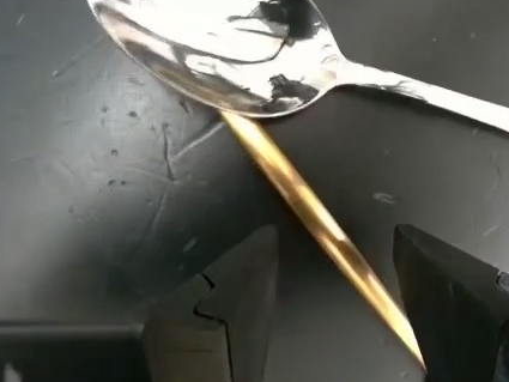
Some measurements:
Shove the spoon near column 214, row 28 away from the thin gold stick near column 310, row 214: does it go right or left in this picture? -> Left
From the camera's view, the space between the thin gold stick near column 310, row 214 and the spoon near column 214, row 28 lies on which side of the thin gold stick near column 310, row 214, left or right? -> Left
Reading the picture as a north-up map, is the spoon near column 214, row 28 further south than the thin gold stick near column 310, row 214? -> No
